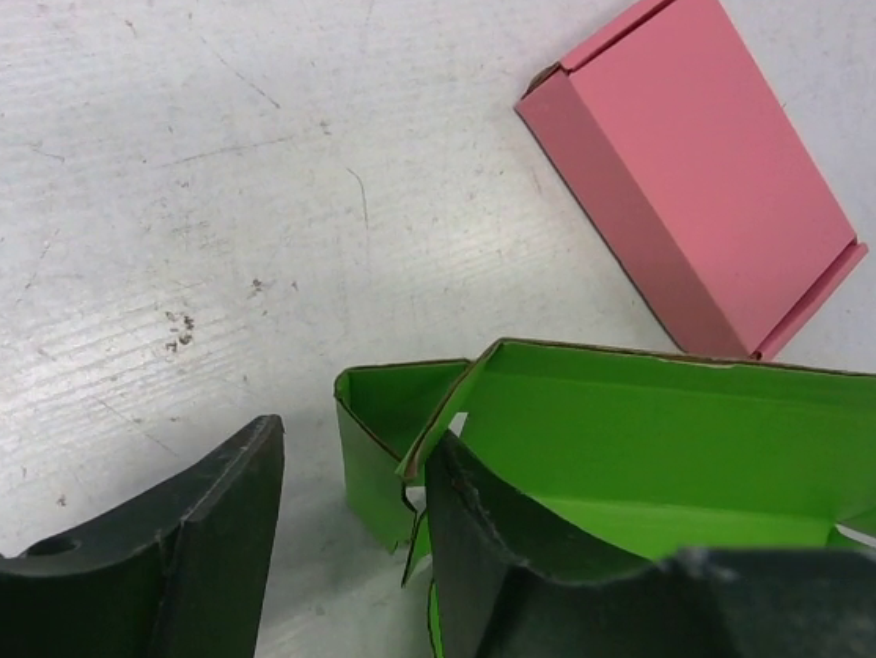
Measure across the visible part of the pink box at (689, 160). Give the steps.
True span ≈ 13.0 cm
Edges: (600, 29), (802, 326)
Apparent span = √((802 − 600)² + (326 − 29)²) = 359 px
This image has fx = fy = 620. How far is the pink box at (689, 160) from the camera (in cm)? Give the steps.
Distance from the camera = focal length × true span ÷ apparent span = 620 × 13.0 ÷ 359 = 22.5 cm
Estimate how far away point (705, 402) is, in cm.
14.4
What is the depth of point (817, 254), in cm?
23.3
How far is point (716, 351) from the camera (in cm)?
22.8
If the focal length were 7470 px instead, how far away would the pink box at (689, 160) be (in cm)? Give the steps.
Distance from the camera = focal length × true span ÷ apparent span = 7470 × 13.0 ÷ 359 = 270.5 cm
